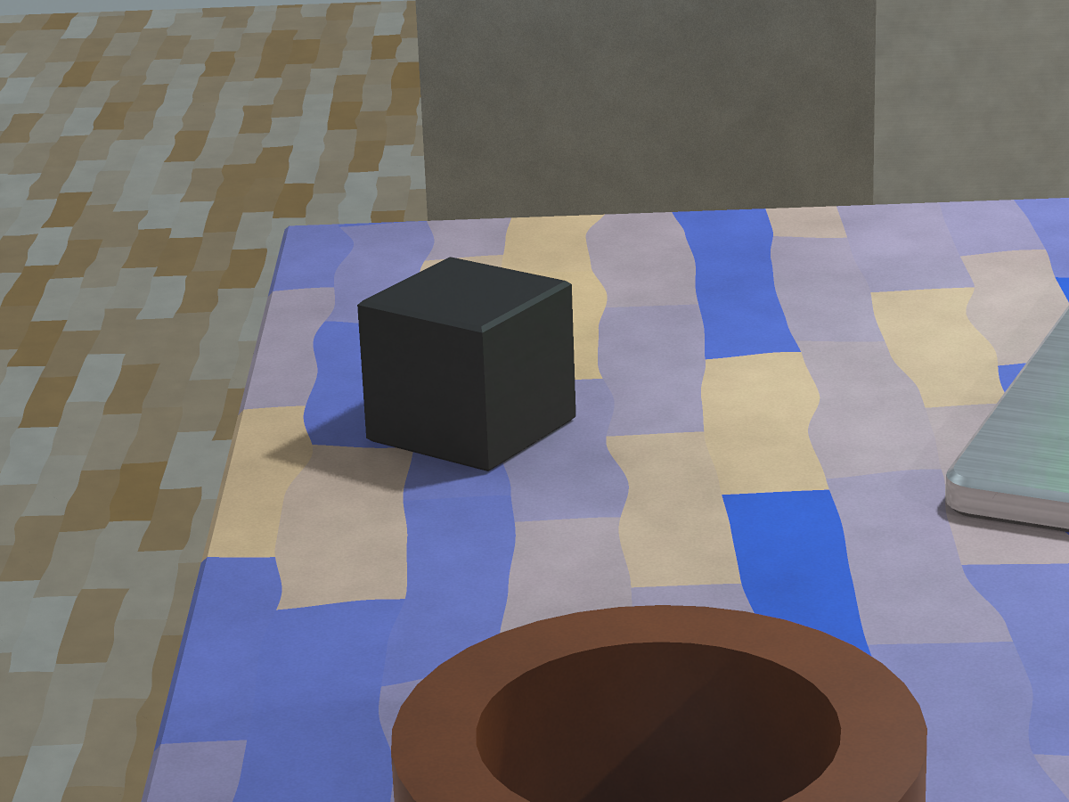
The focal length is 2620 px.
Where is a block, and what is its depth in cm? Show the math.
Location: (468, 362)
Edges: (362, 367), (574, 360)
Size in pixels = √((574 - 362)² + (367 - 360)²) = 212 px
Actual size ≈ 6.5 cm
Distance from the camera = focal length × actual size / size in pixels = 2620 × 6.5 / 212 = 80.3 cm
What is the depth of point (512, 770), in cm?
57.4
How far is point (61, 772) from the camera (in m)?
2.444
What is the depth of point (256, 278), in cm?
366.2
